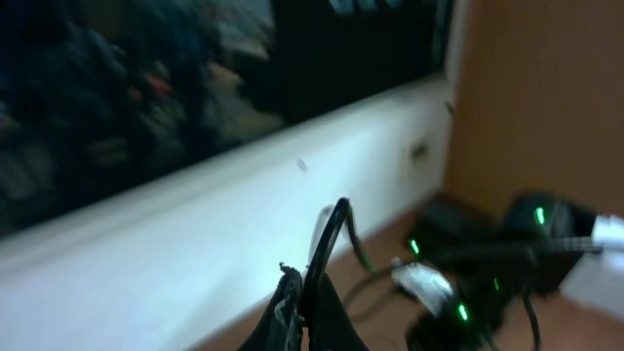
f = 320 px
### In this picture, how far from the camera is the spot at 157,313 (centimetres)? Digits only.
61.1

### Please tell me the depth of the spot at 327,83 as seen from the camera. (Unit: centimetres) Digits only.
69.5

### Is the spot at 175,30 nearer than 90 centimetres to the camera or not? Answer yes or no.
yes

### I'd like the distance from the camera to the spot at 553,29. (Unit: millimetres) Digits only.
693

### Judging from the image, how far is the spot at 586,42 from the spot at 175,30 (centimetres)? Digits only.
80.4

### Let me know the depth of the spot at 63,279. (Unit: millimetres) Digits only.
481

